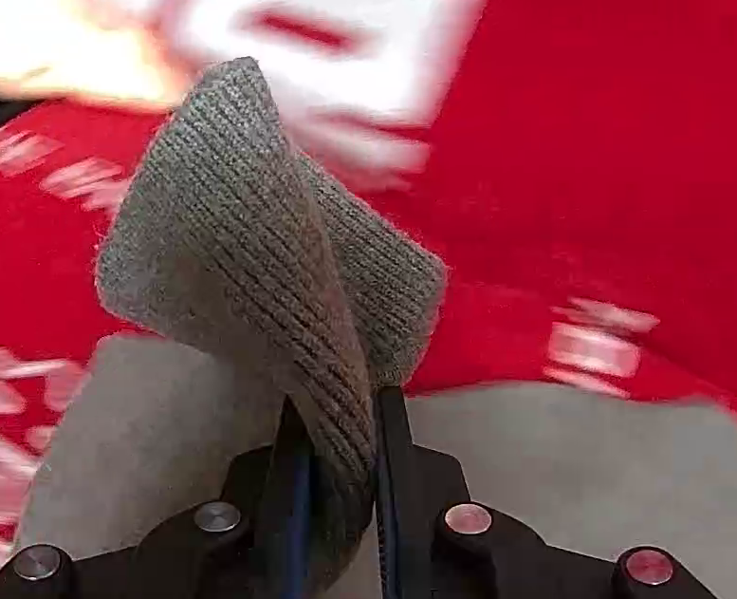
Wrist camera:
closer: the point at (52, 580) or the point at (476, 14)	The point at (52, 580).
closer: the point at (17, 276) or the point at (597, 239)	The point at (17, 276).
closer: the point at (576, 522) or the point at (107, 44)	The point at (576, 522).
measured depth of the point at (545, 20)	281 mm.
